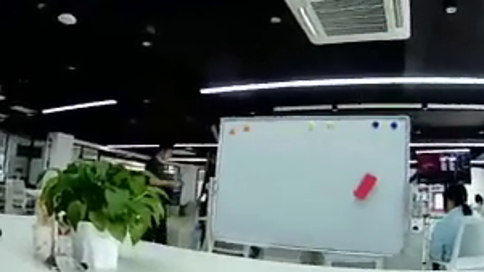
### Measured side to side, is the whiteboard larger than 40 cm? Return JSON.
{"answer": true}

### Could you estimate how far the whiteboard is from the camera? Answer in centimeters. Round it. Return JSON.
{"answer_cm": 152}

